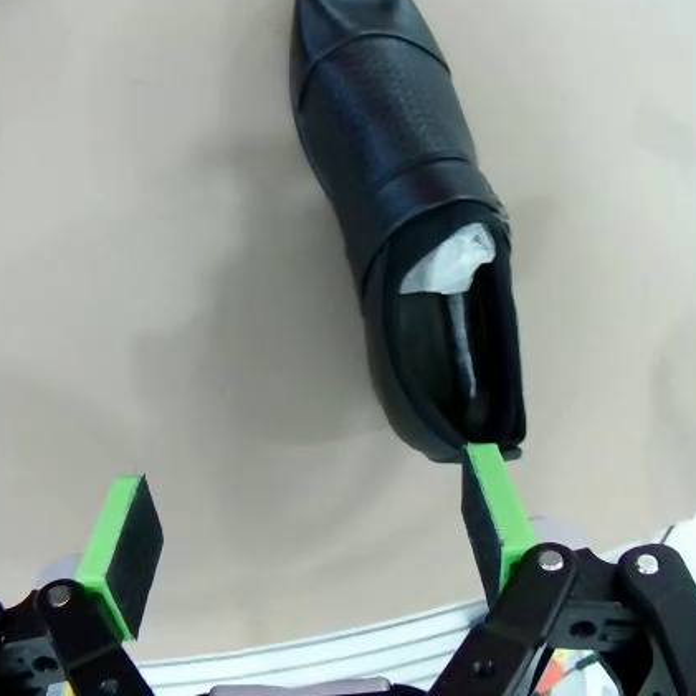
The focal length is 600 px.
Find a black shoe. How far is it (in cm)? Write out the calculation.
Location: (386, 141)
Edge pixels: (342, 224), (487, 180)
Span in the image = √((487 - 342)² + (224 - 180)²) = 152 px
True span ≈ 7.0 cm
Distance = focal length × true span / span in the image = 600 × 7.0 / 152 = 27.6 cm
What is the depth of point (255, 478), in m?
0.344
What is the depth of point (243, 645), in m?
0.362
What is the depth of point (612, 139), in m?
0.345
